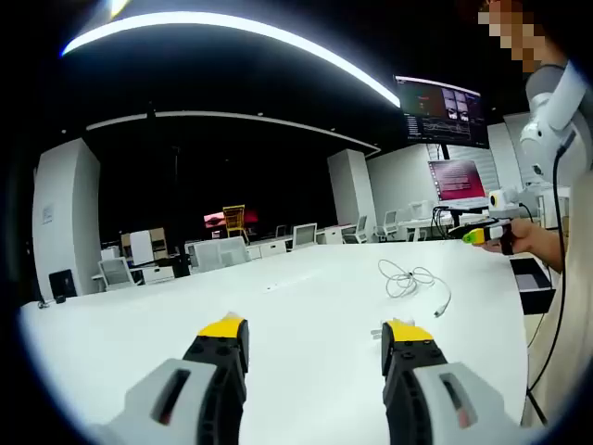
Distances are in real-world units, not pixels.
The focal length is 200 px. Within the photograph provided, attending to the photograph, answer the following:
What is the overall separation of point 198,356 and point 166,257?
320.4 centimetres

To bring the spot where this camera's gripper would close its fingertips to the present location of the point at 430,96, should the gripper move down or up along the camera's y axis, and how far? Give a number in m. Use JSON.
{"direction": "up", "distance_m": 0.704}

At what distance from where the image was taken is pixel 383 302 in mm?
348

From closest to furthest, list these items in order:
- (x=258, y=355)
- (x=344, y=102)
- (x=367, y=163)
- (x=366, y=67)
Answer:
1. (x=258, y=355)
2. (x=366, y=67)
3. (x=344, y=102)
4. (x=367, y=163)

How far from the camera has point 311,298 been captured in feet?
1.443

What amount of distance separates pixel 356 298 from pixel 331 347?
0.174 metres

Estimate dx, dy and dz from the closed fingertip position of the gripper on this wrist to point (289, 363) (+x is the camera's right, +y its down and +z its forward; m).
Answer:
(-0.026, 0.126, 0.087)

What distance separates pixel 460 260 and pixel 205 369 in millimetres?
624

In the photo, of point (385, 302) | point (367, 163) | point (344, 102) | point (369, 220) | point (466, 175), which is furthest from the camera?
point (367, 163)

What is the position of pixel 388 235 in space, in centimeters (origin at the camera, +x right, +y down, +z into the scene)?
(179.0, 16.1, 428.0)

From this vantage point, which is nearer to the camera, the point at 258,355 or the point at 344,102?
the point at 258,355

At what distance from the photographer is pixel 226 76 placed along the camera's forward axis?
66.34 inches

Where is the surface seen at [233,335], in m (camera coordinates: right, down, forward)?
(-0.039, 0.053, 0.082)

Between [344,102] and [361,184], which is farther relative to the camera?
[361,184]

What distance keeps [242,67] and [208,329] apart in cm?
263.7

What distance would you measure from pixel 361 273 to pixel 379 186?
15.720 feet

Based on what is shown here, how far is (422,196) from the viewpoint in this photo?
4.030 m

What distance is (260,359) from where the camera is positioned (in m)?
0.225

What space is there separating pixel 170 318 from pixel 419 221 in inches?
95.39

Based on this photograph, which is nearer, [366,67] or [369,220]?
[366,67]

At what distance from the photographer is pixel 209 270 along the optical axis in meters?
1.407

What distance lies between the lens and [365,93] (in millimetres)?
2646

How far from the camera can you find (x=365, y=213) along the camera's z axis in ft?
14.663

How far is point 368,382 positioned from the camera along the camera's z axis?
0.155 m

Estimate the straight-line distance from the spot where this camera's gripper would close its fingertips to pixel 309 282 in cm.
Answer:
46.3

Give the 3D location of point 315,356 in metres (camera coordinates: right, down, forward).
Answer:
(0.006, 0.170, 0.222)

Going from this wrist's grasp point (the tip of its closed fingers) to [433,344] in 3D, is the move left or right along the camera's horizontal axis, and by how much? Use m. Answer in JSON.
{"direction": "right", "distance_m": 0.062}
